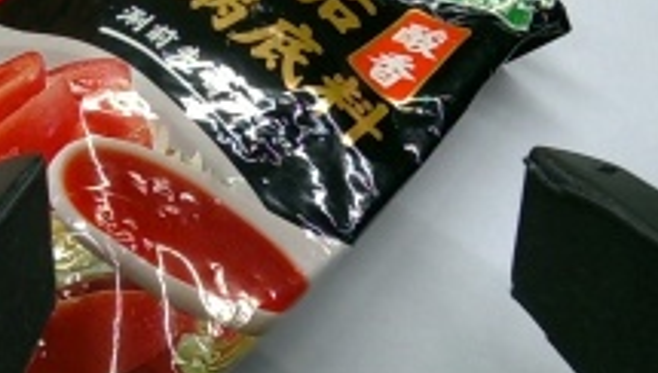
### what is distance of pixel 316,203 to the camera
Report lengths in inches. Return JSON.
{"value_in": 5}

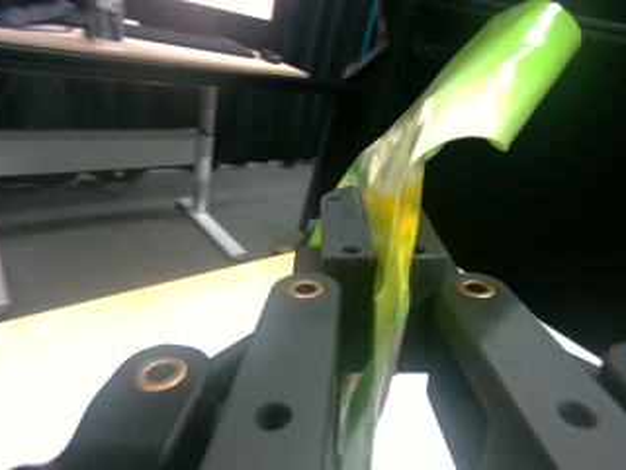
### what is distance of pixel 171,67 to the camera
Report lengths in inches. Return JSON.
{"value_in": 39}

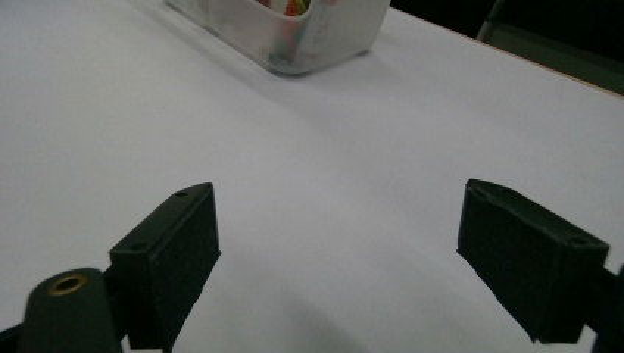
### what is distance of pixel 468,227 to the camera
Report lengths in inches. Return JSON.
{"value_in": 4}

